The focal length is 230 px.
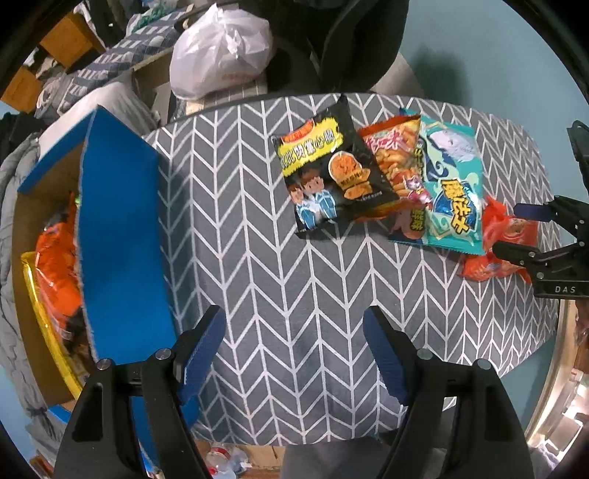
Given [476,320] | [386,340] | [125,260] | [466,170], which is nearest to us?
[386,340]

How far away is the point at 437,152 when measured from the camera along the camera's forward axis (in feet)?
0.600

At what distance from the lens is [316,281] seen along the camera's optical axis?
0.658 feet

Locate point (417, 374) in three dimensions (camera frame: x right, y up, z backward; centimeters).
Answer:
(4.4, -4.5, -6.2)

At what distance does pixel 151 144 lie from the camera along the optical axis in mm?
218

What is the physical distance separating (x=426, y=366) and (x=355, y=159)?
141 millimetres

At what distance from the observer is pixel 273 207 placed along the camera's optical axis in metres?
0.207

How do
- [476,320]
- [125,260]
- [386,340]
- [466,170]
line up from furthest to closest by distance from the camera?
1. [476,320]
2. [466,170]
3. [125,260]
4. [386,340]

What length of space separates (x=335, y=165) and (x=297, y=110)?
108mm

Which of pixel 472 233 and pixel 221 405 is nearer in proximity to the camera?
pixel 472 233

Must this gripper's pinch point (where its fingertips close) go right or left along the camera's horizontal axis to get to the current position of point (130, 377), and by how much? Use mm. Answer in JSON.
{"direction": "left", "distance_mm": 60}

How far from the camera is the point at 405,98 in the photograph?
21.2 cm

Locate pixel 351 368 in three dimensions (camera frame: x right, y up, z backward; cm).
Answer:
(5.7, -11.7, -19.3)

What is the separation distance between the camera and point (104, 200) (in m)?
0.125

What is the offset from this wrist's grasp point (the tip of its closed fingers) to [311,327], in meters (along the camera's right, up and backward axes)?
(0.017, -0.037, -0.067)

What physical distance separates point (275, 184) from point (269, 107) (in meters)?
0.097

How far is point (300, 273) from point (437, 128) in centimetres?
22.2

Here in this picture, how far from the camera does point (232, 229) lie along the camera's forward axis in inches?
8.13

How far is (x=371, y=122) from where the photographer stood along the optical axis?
212mm

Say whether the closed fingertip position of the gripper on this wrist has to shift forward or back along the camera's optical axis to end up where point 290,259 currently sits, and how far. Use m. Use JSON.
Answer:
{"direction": "forward", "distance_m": 0.072}

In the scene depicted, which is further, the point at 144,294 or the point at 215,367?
the point at 215,367

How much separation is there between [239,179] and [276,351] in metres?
0.168

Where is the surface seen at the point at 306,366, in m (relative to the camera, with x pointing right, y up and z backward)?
(0.013, -0.113, -0.194)

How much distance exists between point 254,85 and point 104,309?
533 millimetres

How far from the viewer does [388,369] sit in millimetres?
75

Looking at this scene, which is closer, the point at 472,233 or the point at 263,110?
the point at 472,233

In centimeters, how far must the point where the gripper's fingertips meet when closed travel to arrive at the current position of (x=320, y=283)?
7.4
